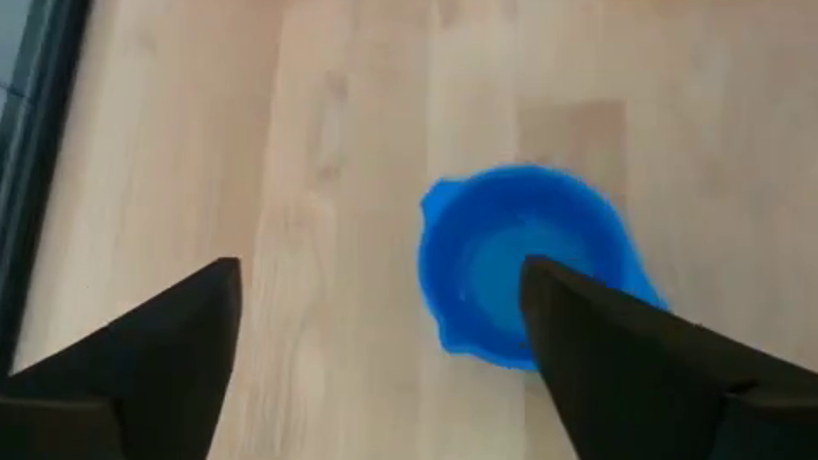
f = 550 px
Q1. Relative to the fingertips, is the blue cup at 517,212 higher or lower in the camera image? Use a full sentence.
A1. In the camera image, the blue cup at 517,212 appears higher than the fingertips.

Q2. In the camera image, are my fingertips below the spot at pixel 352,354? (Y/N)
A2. N.

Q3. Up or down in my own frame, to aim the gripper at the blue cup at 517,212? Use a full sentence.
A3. In the gripper's own frame, pointing straight at the blue cup at 517,212 requires the gripper to move down.

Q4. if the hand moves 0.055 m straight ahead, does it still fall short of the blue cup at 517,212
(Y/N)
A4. Y.

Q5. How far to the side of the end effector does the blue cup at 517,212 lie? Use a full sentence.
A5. Compared with the fingertips, the blue cup at 517,212 sits off to the side by 6.7 cm to the right.

